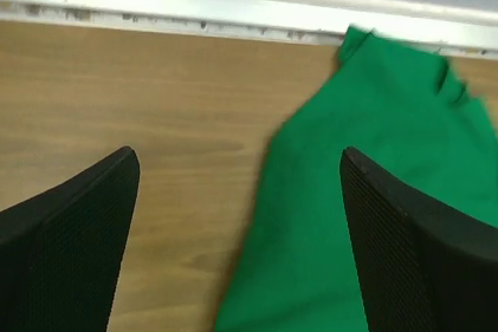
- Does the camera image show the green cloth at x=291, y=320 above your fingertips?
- No.
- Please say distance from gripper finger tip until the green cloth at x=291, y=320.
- 183 mm.
